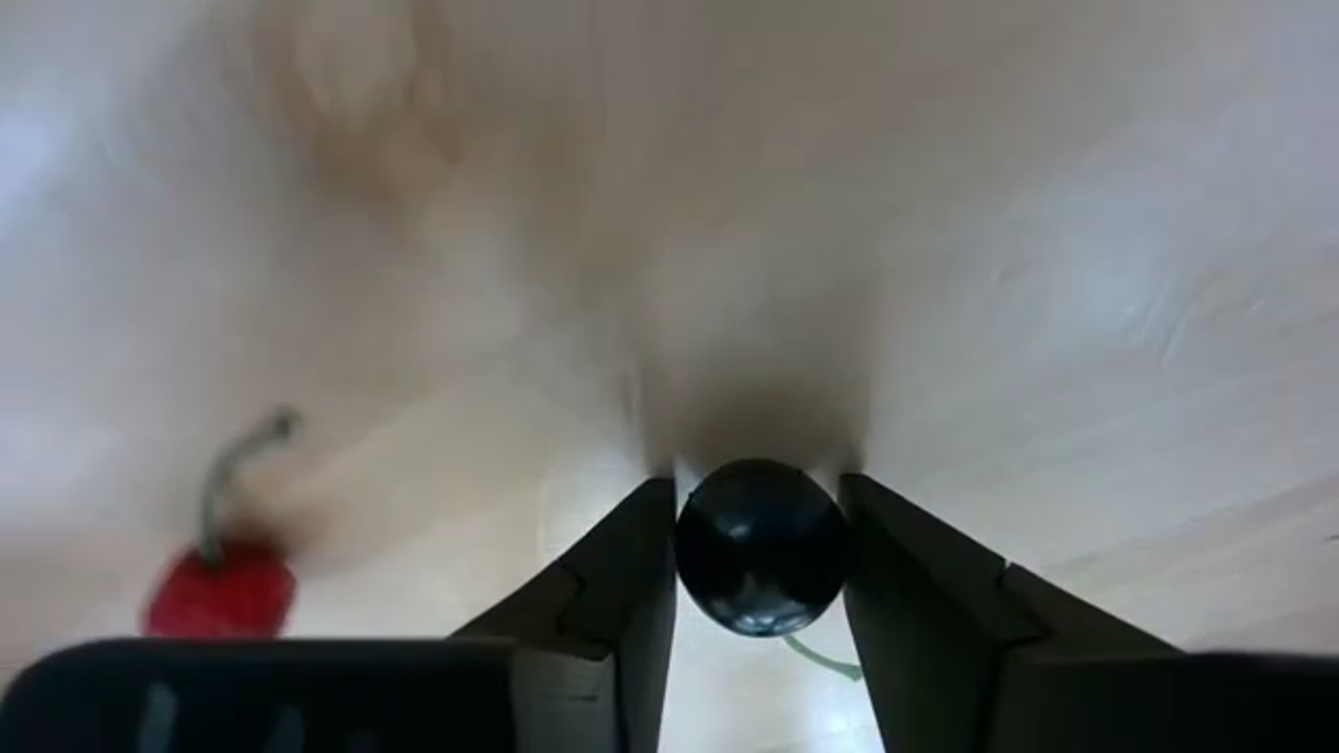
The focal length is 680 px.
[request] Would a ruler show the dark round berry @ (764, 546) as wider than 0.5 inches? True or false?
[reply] true
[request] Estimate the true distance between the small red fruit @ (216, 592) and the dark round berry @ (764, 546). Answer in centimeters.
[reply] approximately 8.9 centimeters
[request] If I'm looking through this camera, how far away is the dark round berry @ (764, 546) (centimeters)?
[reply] approximately 9.2 centimeters
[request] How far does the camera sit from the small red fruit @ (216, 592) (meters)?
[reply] approximately 0.108 meters
